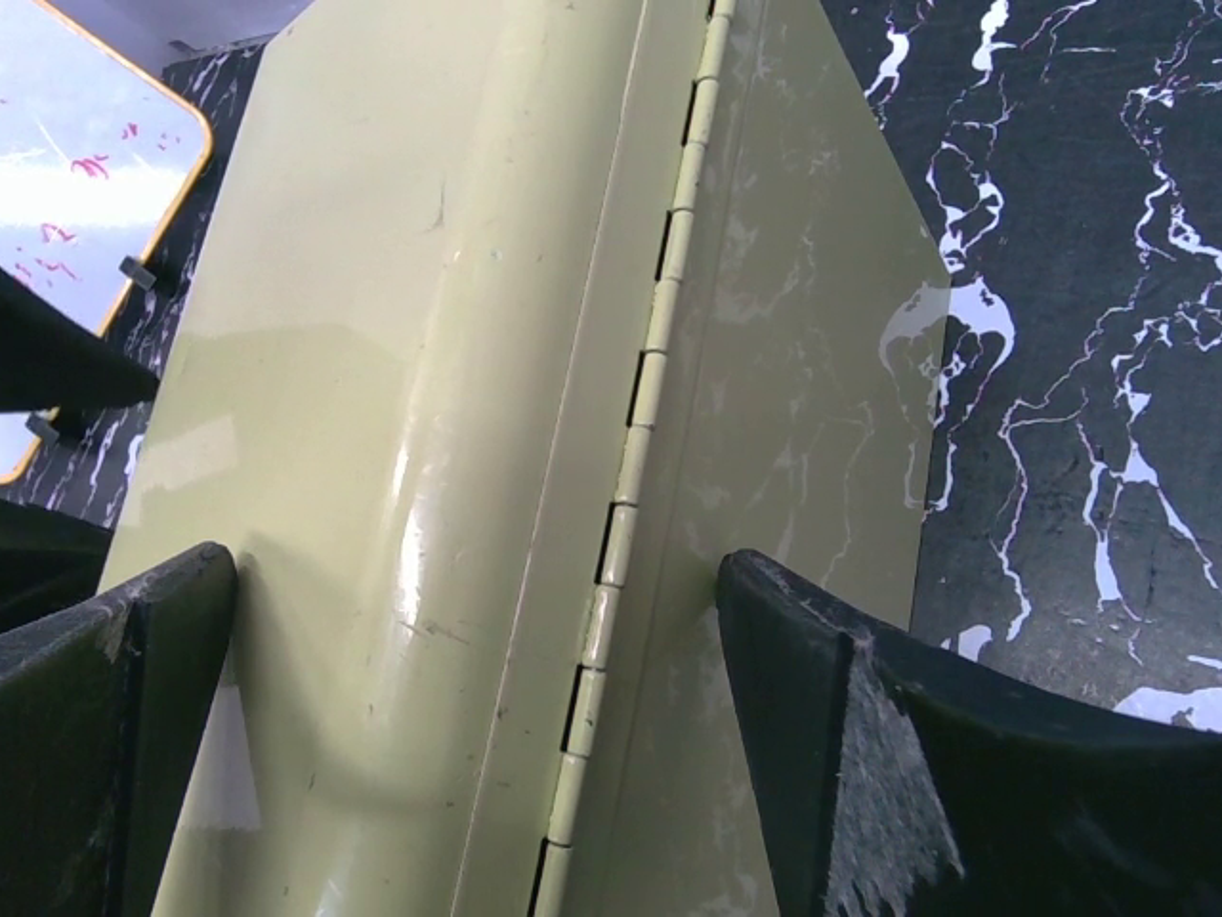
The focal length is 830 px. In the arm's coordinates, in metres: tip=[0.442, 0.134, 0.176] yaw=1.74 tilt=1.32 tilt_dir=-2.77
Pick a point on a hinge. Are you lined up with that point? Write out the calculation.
Hinge: pixel (705, 85)
Going straight down, the gripper lands at: (474, 565)
Gap right in the picture ≈ 0.055 m
Gap up in the picture ≈ 0.075 m
Picture right, in the arm's axes = (cos(yaw), sin(yaw)) = (cos(1.74), sin(1.74)) = (-0.168, 0.986)
Picture up, in the arm's axes = (-sin(yaw), cos(yaw)) = (-0.986, -0.168)
Move = gap right × picture right + gap up × picture up = 0.055 × (-0.168, 0.986) + 0.075 × (-0.986, -0.168) = (-0.083, 0.042) m
New position = tip + move = (0.442, 0.134) + (-0.083, 0.042) = (0.359, 0.176) m
Length of the move = √((-0.083)² + 0.042²) = 0.093 m
Lined up (within 0.02 m)? 0.093 ≥ 0.02, so no
